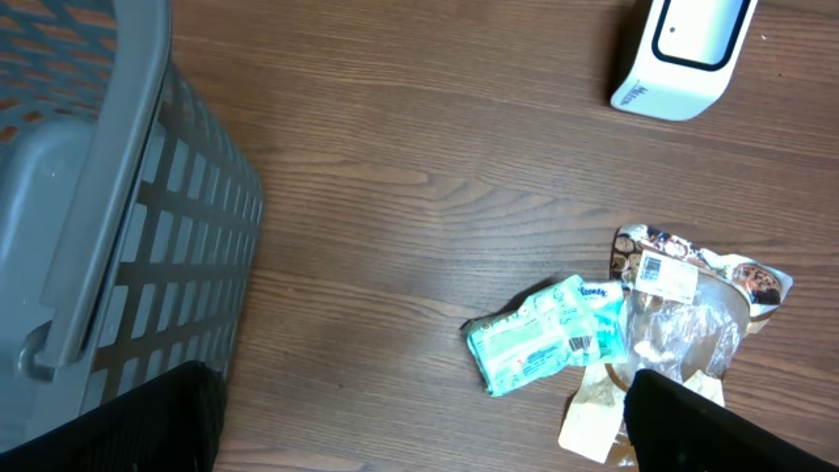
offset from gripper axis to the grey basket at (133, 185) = 10.5cm left, 2.1cm up
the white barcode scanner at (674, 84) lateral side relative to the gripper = right
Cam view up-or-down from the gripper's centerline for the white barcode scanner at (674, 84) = up
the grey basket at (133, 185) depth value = 15.4cm
